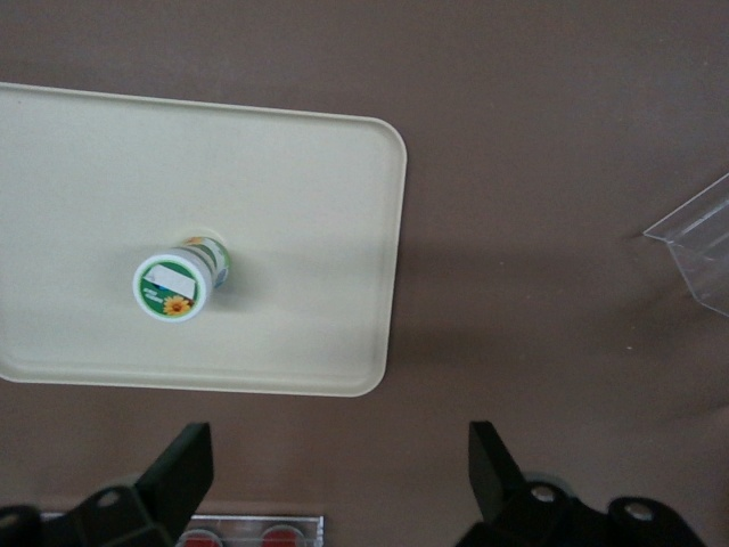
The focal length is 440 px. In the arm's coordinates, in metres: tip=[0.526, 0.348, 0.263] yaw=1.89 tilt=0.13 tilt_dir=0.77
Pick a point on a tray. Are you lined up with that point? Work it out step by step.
Tray: pixel (112, 177)
Spot straight below the gripper: (343, 260)
Error right in the picture ≈ -0.201 m
Error up in the picture ≈ 0.084 m
Picture right, in the arm's axes = (cos(yaw), sin(yaw)) = (cos(1.89), sin(1.89)) = (-0.314, 0.949)
Picture up, in the arm's axes = (-sin(yaw), cos(yaw)) = (-0.949, -0.314)
Move = error right · picture right + error up · picture up = -0.201 · (-0.314, 0.949) + 0.084 · (-0.949, -0.314) = (-0.017, -0.217) m
New position = tip + move = (0.526, 0.348) + (-0.017, -0.217) = (0.509, 0.131) m
Length of the move = √((-0.017)² + (-0.217)²) = 0.218 m
Lined up (within 0.02 m)? 0.218 ≥ 0.02, so no
